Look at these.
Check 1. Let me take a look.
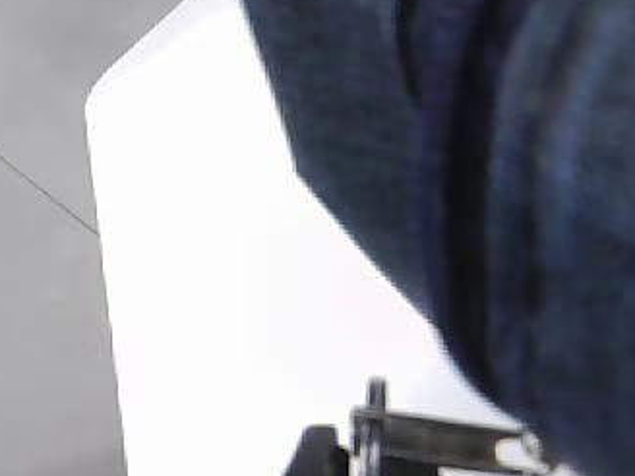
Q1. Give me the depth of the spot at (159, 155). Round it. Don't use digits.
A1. Fifty-two centimetres

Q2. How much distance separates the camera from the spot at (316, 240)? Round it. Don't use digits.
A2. Thirty-seven centimetres

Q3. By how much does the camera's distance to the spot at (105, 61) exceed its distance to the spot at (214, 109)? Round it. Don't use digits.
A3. Sixty-two centimetres

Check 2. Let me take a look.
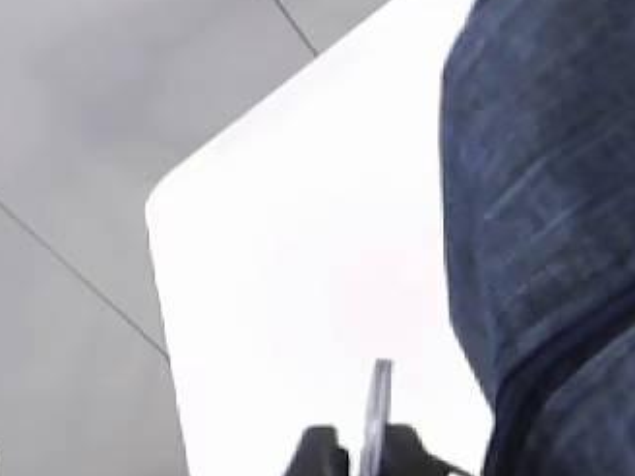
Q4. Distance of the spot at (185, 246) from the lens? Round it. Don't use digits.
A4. Sixty centimetres

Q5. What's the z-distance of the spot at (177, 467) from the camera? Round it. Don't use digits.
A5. One hundred forty-four centimetres

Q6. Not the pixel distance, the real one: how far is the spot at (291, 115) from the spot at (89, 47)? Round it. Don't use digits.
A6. Fifty-one centimetres

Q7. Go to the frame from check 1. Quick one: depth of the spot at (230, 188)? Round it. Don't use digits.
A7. Forty-four centimetres

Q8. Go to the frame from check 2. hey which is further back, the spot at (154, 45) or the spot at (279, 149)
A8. The spot at (154, 45)

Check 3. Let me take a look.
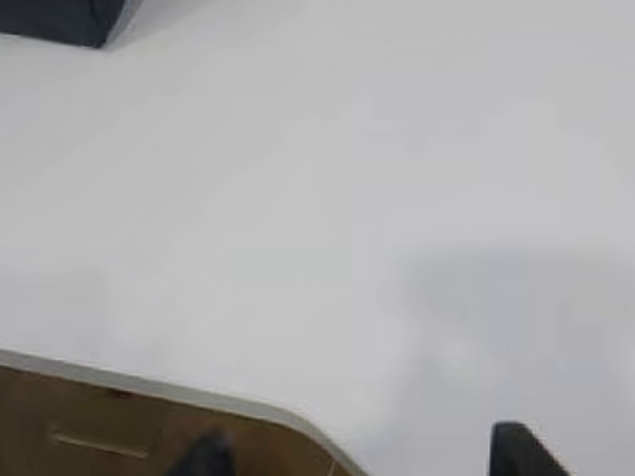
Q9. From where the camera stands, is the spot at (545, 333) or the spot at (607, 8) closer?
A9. The spot at (545, 333)

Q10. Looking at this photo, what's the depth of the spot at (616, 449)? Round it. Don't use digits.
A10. Thirty-five centimetres

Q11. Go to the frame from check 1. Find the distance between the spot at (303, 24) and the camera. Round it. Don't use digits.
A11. Ten centimetres

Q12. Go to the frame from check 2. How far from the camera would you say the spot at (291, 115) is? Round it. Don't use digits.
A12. Sixty-five centimetres

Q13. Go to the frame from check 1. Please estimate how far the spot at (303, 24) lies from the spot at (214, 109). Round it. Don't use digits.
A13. Forty-two centimetres

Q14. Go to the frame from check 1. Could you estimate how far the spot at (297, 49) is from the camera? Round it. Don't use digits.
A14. Ten centimetres

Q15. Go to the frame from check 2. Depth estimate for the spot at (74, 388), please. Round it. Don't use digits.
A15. One hundred thirty-three centimetres

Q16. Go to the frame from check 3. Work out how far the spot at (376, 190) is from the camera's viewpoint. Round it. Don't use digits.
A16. Forty-three centimetres

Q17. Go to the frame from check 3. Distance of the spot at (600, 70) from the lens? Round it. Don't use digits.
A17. Forty-six centimetres

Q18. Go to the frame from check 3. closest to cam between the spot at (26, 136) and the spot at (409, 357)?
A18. The spot at (409, 357)

